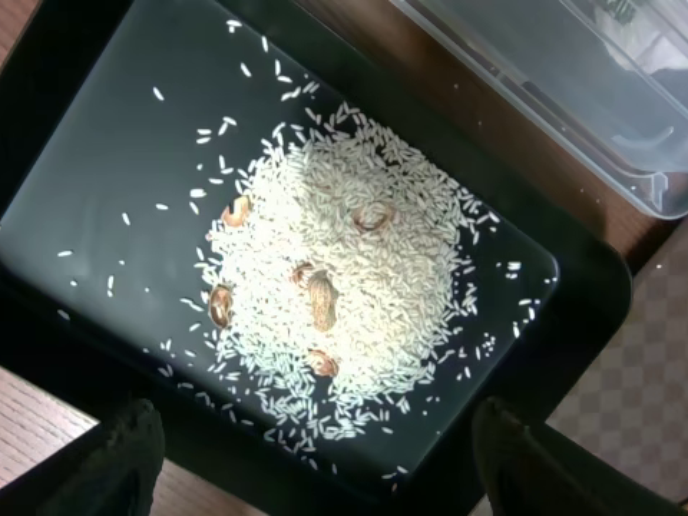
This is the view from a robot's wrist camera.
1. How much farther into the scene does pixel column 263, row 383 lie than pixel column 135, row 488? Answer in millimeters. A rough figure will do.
156 mm
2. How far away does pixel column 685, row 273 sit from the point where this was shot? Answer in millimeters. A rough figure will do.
260 mm
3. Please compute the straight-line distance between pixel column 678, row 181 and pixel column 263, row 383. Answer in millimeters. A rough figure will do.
237 mm
